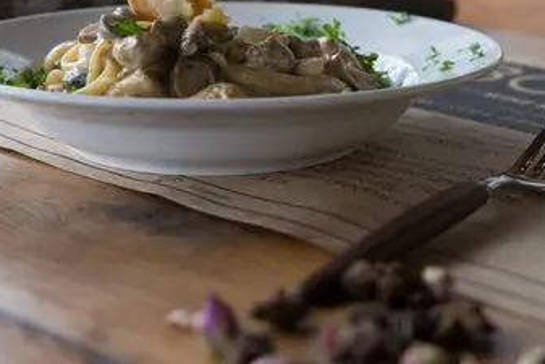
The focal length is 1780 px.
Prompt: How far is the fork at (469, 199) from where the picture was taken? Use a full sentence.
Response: From the lens, the fork at (469, 199) is about 73.3 centimetres away.

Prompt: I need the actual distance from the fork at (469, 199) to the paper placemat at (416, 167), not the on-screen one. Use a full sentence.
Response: The distance of the fork at (469, 199) from the paper placemat at (416, 167) is about 10.1 centimetres.

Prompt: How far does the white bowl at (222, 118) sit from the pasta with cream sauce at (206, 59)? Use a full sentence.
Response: The Euclidean distance from the pasta with cream sauce at (206, 59) to the white bowl at (222, 118) measures 7.4 centimetres.

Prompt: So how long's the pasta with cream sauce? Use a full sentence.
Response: Physically, the pasta with cream sauce is about 16.4 centimetres in length.

